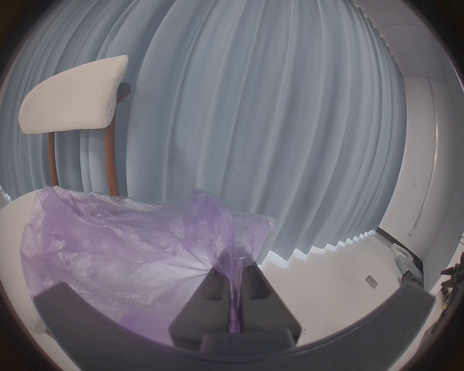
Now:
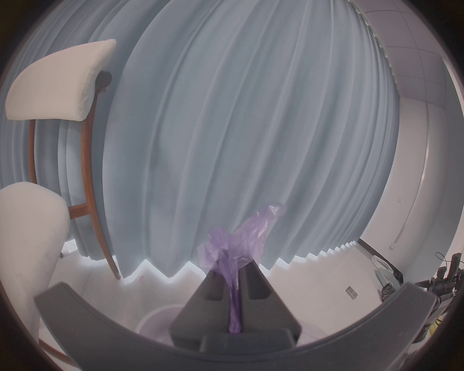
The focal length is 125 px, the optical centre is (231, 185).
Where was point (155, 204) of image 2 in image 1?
[175, 199]
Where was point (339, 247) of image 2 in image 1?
[358, 236]
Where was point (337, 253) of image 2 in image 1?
[355, 242]
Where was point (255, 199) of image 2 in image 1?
[268, 189]
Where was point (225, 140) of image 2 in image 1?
[234, 135]
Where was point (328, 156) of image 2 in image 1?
[335, 141]
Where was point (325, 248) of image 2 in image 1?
[343, 238]
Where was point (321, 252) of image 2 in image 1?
[339, 242]
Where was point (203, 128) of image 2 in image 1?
[213, 126]
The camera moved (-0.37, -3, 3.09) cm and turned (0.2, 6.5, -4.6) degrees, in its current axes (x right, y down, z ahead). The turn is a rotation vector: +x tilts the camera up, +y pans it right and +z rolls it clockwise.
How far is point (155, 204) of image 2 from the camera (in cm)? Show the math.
Same point in image 1: (175, 199)
Lens distortion: too large to triangulate
Estimated depth ≈ 38.4 cm
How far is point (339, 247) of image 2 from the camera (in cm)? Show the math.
Same point in image 1: (358, 236)
Lens distortion: too large to triangulate
Estimated depth ≈ 112.0 cm
